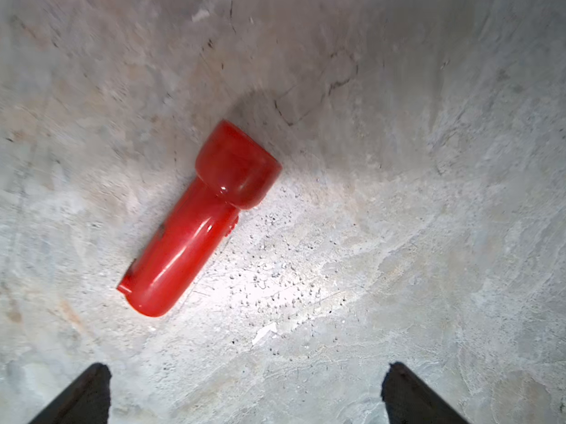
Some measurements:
The distance between the lens and the spot at pixel (x=322, y=323) is 230 millimetres.
The front-to-back separation from the spot at pixel (x=16, y=91) back to the spot at pixel (x=503, y=75) is 40 millimetres.
The distance from the spot at pixel (x=503, y=75) to the spot at pixel (x=272, y=293) is 197 millimetres.
The distance of the spot at pixel (x=16, y=91) from the spot at pixel (x=276, y=276) is about 207 millimetres.
The spot at pixel (x=518, y=249) and the spot at pixel (x=319, y=243) are 136 millimetres apart.
